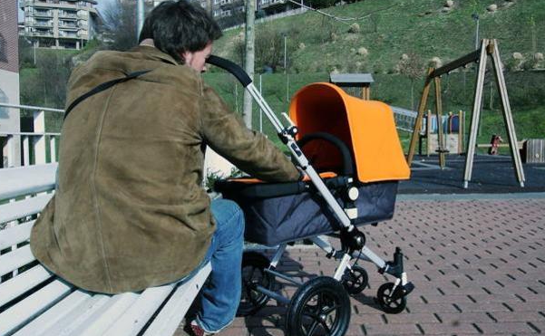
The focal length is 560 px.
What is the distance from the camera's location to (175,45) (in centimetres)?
235

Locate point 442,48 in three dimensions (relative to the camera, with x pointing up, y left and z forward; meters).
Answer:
(11.31, -16.03, 52.85)

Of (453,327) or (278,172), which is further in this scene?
(453,327)

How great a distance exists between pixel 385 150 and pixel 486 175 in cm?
1063

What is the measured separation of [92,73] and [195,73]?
40cm

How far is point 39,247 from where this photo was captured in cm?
219

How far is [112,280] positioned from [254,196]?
0.90 meters

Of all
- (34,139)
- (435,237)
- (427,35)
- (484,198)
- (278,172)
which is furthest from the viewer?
(427,35)

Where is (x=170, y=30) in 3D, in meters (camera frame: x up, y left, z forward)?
(0.57, 0.43, 2.33)

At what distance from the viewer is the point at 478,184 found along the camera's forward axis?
11.0 metres

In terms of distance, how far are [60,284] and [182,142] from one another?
2.43 ft

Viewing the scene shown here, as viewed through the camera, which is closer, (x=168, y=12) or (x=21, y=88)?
(x=168, y=12)

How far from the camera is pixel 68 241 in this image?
2036 millimetres

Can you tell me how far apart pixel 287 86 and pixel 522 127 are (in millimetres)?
14005

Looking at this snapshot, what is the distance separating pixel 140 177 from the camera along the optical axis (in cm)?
203

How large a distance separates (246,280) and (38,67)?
4301cm

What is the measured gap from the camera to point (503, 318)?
11.3 ft

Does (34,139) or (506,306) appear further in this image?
(34,139)

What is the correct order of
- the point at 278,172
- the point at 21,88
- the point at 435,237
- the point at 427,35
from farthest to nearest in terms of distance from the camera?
the point at 427,35 > the point at 21,88 > the point at 435,237 > the point at 278,172

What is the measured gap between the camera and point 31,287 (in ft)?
6.76

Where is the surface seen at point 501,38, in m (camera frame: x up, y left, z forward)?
(11.95, -21.06, 51.57)

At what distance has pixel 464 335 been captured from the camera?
3.15m

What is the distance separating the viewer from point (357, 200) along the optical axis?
3.16 meters
